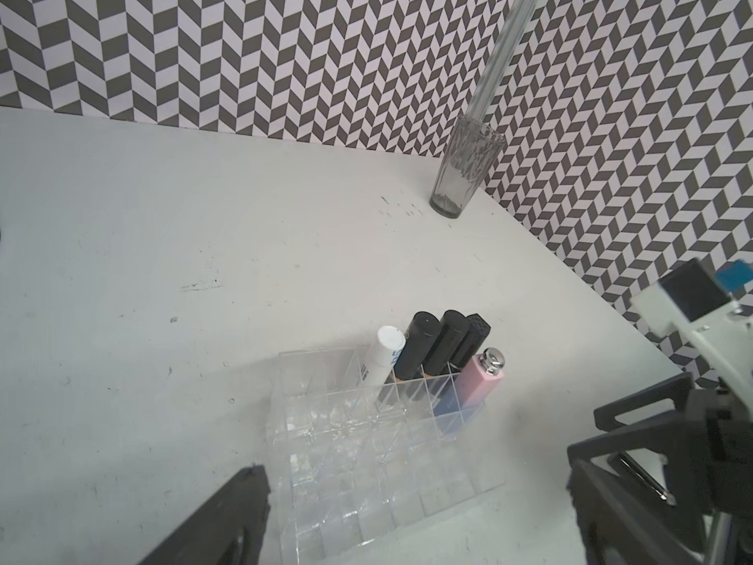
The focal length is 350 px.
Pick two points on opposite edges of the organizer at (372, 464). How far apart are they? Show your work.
True size ≈ 18.5 cm
Edge pixels: (270, 460), (490, 444)
Size in pixels = sqrt((490 - 270)^2 + (460 - 444)^2) = 221 px
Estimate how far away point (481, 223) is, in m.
0.67
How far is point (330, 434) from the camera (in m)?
0.26
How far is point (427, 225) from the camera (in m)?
0.58
